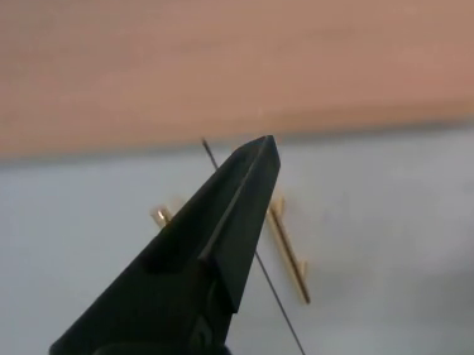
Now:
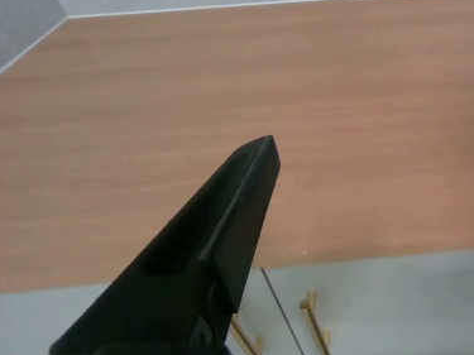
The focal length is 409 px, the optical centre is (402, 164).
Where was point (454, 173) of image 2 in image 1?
[466, 34]
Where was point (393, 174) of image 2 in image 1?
[387, 38]
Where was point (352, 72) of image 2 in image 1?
out of view
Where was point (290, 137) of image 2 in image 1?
[257, 12]
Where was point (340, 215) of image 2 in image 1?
[314, 74]
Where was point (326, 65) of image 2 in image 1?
out of view
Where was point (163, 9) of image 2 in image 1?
out of view
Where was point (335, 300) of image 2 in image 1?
[310, 199]
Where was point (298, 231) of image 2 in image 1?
[255, 90]
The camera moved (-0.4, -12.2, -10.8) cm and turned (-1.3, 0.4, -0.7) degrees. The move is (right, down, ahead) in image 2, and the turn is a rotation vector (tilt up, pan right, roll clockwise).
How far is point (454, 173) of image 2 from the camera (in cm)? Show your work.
Same point in image 1: (466, 34)
Lens distortion: small
With the camera's turn undone = (466, 34) rotated by (1.3, -0.4, 0.7) degrees = (465, 25)
Disparity in y = 25 - 173 = -148 px
Pixels from centre = 25 - 164 = -139 px
Depth = (focal length · move down - pixels from centre · move ahead) / disparity = (409 · (-12.2) - (-139) · (-10.8)) / (-148) = (-4989.8 - 1501.2) / (-148) = -6491 / (-148) = 43.9 cm
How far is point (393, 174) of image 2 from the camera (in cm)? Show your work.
Same point in image 1: (387, 38)
Lens distortion: small
With the camera's turn undone = (387, 38) rotated by (1.3, -0.4, 0.7) degrees = (386, 28)
Disparity in y = 28 - 174 = -146 px
Pixels from centre = 28 - 164 = -136 px
Depth = (focal length · move down - pixels from centre · move ahead) / disparity = (409 · (-12.2) - (-136) · (-10.8)) / (-146) = (-4989.8 - 1468.8) / (-146) = -6458.6 / (-146) = 44.2 cm
